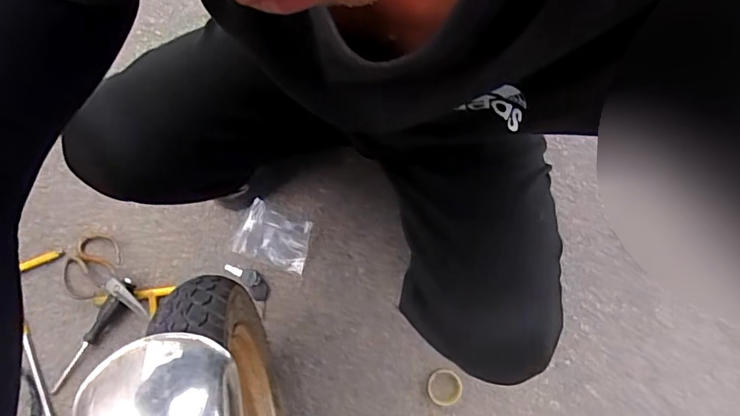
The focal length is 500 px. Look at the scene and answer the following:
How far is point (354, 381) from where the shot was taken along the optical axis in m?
0.812

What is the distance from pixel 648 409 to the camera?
0.783 metres

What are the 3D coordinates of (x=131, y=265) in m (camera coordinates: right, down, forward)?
(-0.396, 0.095, 0.832)

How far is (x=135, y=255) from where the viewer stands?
0.842m

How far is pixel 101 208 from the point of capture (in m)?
0.834

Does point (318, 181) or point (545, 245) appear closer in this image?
point (545, 245)

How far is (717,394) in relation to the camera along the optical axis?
78.7cm

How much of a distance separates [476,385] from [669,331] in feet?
1.074

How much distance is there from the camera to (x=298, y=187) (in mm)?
866

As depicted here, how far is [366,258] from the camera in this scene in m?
0.836

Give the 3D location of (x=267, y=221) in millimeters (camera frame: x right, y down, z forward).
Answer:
(-169, 21, 824)

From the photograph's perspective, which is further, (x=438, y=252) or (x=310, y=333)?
(x=310, y=333)

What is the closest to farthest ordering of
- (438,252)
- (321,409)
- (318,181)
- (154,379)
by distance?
(154,379) → (438,252) → (321,409) → (318,181)

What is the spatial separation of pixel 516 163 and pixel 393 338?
400 mm

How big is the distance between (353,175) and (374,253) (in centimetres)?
13.9

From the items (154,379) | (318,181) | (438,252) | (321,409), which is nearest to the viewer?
(154,379)

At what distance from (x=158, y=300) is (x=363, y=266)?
0.339 metres

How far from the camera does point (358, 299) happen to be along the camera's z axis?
2.713 ft

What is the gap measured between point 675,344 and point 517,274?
0.507 metres

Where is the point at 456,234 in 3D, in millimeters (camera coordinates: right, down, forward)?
(87, 27, 507)

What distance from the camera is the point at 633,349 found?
812 millimetres

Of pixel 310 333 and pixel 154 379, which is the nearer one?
pixel 154 379

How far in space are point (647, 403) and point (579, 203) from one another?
333 mm
